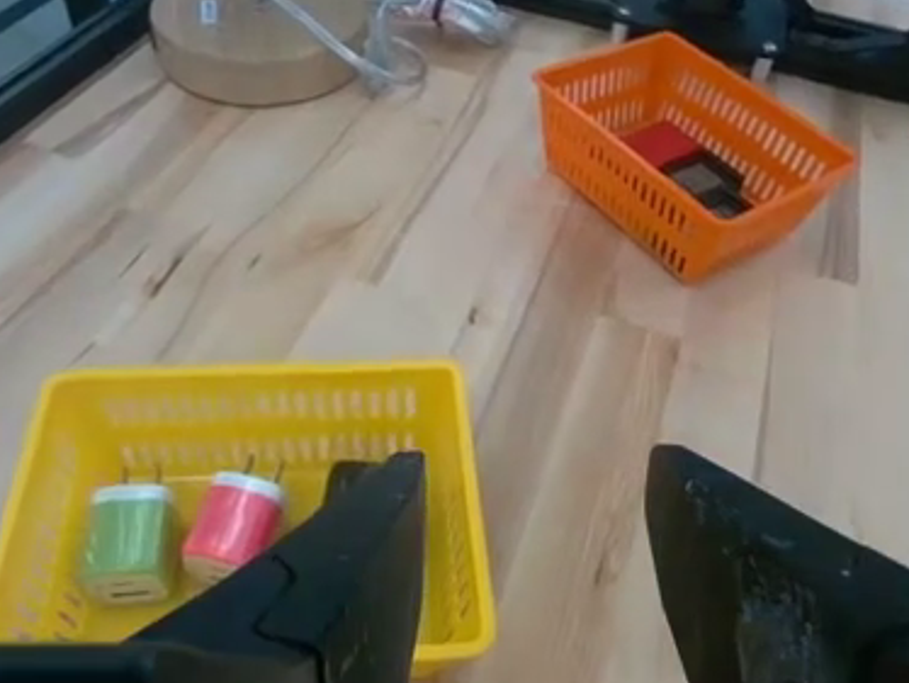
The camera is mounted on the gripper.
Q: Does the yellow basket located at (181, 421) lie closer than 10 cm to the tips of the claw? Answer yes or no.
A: no
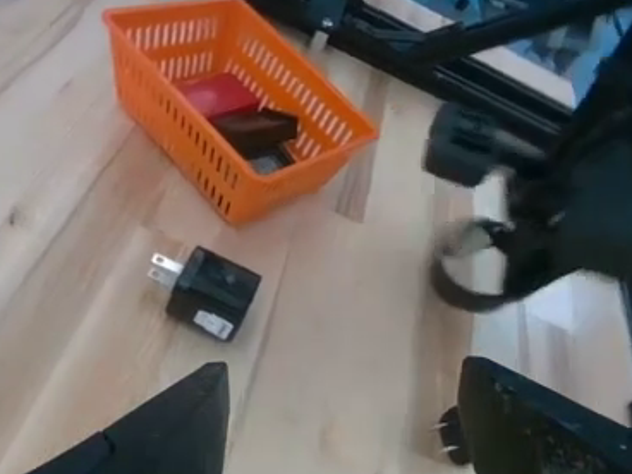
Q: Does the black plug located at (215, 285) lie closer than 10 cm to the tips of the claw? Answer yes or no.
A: no
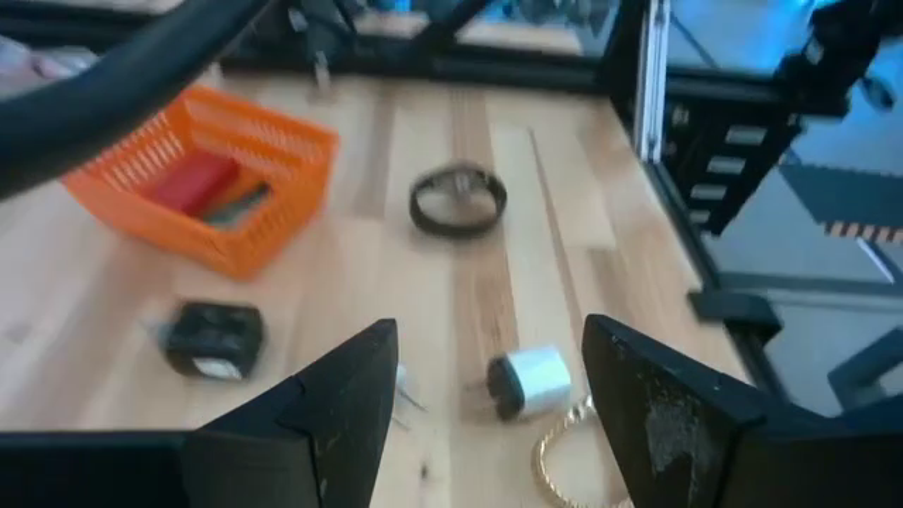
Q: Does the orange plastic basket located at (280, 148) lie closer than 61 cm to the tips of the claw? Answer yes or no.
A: yes
